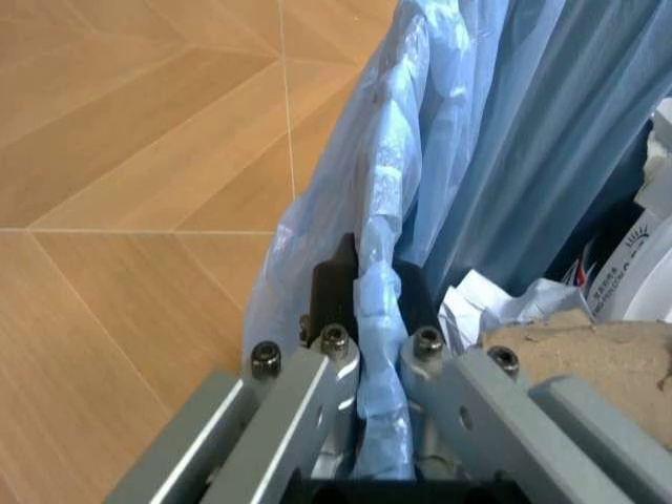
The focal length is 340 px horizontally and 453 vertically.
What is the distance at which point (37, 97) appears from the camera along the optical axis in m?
0.630

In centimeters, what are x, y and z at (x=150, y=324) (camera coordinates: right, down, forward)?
(-26.4, 7.7, 49.0)

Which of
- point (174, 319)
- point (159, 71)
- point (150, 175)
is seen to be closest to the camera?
point (174, 319)

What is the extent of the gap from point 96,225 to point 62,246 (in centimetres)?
4.9

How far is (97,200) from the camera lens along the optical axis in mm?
559

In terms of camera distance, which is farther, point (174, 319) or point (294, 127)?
point (294, 127)

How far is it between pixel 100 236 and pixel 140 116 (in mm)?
222

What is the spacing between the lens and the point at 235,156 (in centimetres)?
66.1

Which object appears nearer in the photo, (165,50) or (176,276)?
(176,276)

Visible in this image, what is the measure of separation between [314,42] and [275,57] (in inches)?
4.94

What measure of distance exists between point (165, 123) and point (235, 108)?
14.0 cm

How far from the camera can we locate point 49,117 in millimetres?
616

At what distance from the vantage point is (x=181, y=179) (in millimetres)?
613

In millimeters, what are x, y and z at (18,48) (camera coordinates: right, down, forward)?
(-626, -306, 674)

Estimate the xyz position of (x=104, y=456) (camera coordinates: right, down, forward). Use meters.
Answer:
(-0.278, 0.183, 0.410)

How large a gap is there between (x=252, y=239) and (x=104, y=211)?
0.240 meters

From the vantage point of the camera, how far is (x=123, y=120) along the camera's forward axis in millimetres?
645

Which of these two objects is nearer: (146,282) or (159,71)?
(146,282)

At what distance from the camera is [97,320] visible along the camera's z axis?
476 mm

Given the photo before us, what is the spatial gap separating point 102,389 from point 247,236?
0.860 ft

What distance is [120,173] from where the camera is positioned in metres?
0.591

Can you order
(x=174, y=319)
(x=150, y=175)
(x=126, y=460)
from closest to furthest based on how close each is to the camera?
(x=126, y=460), (x=174, y=319), (x=150, y=175)

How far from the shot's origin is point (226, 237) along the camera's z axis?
1.902 ft
